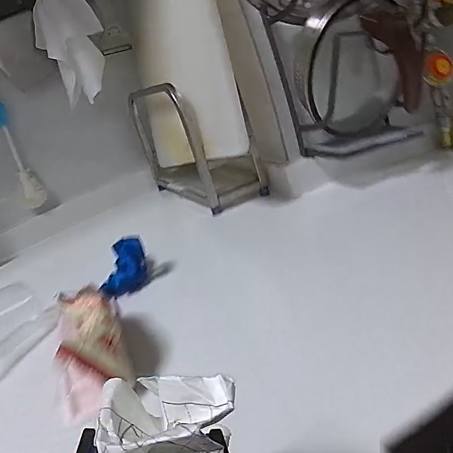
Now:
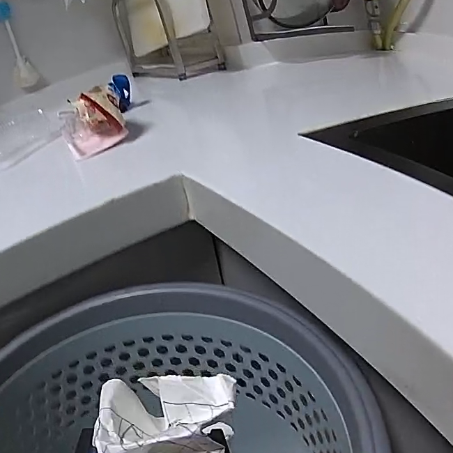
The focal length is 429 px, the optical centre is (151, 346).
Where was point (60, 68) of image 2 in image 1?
[73, 182]
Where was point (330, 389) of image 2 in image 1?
out of view
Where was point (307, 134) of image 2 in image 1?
[393, 445]
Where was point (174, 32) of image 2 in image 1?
[203, 149]
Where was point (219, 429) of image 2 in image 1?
on the gripper
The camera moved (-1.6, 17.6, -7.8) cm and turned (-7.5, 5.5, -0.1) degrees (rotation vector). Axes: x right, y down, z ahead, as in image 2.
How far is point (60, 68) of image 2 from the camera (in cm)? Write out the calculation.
Same point in image 1: (73, 182)
Lens distortion: too large to triangulate
Estimated depth ~ 66.8 cm
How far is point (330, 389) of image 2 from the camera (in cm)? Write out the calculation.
Same point in image 1: out of view, so can't triangulate
Estimated depth ~ 20.8 cm
